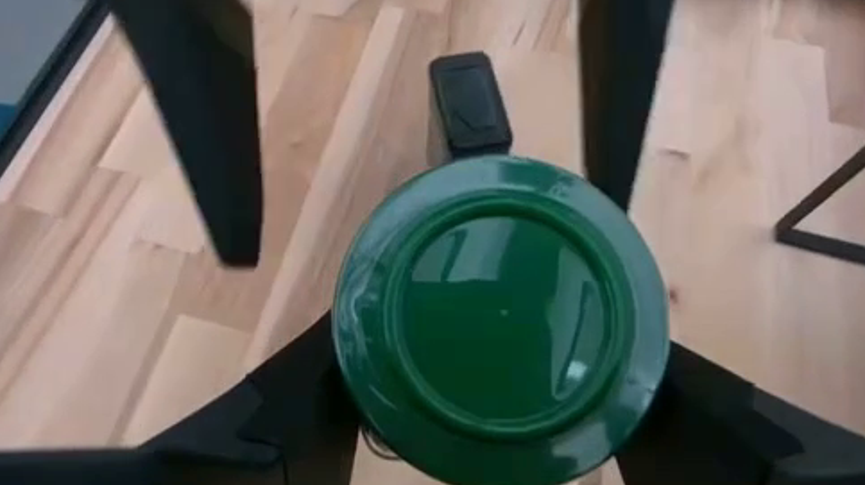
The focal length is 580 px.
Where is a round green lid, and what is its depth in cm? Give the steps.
Position in the image: (500, 312)
Endpoints: (334, 323), (665, 323)
Size in pixels = 665 − 334 = 331 px
True size ≈ 4.4 cm
Depth = focal length × true size ÷ size in pixels = 580 × 4.4 ÷ 331 = 7.7 cm
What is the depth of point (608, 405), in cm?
7.4
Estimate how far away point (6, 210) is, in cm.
34.0
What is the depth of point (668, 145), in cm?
36.6
